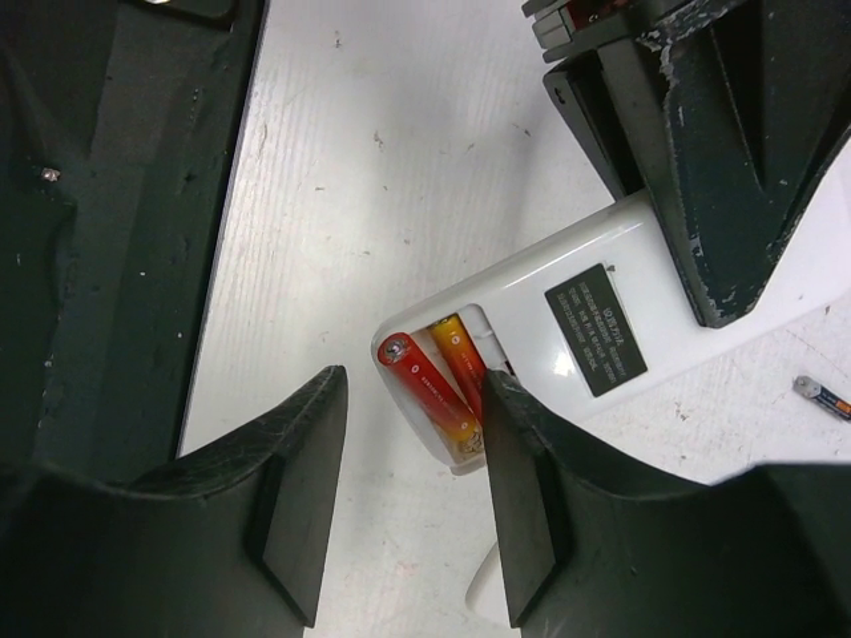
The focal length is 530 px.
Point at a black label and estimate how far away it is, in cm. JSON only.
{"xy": [583, 302], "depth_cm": 14.5}
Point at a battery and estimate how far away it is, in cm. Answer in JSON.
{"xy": [454, 342], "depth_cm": 14.8}
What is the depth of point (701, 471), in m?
0.302
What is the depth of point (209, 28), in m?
0.253
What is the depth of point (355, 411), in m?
0.273
